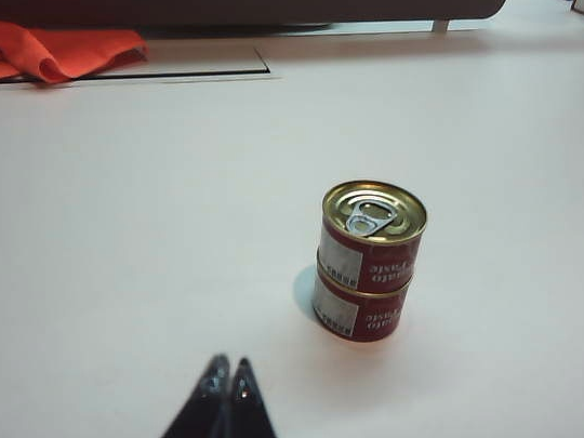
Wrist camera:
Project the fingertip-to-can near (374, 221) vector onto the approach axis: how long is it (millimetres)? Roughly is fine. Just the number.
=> 142
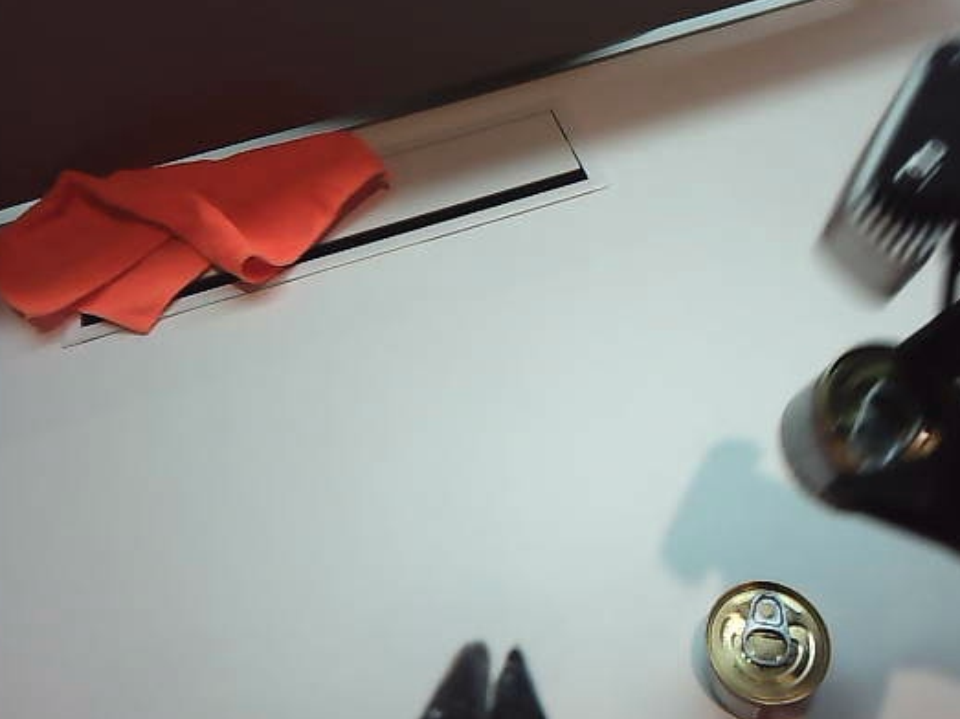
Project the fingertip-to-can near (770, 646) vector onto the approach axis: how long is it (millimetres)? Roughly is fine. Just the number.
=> 172
